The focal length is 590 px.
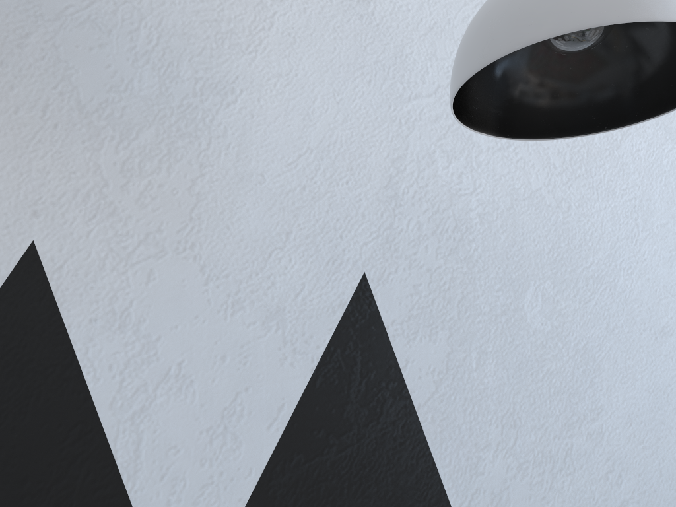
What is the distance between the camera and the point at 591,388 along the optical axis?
70 centimetres

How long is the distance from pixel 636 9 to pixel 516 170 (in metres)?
0.36

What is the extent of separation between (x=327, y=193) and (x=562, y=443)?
0.40 m

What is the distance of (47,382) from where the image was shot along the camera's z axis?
51 cm

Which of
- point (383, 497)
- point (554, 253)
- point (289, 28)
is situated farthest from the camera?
point (554, 253)

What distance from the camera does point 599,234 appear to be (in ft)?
2.43

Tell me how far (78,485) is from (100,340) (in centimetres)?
12

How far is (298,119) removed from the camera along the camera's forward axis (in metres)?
0.63

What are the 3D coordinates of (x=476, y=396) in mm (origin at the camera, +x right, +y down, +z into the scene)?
(154, 153, 650)

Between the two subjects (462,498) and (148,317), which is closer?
(148,317)

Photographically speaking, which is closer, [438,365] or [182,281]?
[182,281]

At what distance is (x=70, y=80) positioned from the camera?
555 millimetres

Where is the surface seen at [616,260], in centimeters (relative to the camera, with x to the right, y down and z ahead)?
(35, 0, 74)

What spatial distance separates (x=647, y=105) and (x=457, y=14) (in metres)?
0.29

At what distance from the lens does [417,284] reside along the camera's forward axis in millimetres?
645

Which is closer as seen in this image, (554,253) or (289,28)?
(289,28)

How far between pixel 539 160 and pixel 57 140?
54 centimetres

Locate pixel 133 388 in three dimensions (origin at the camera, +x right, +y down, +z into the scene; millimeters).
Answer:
(-187, 119, 535)

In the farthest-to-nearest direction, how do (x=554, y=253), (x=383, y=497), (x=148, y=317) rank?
1. (x=554, y=253)
2. (x=383, y=497)
3. (x=148, y=317)

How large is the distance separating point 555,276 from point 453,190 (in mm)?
167

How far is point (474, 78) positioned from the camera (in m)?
0.52

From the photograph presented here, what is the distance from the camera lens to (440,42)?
27.6 inches

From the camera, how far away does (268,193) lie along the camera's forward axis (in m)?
0.60
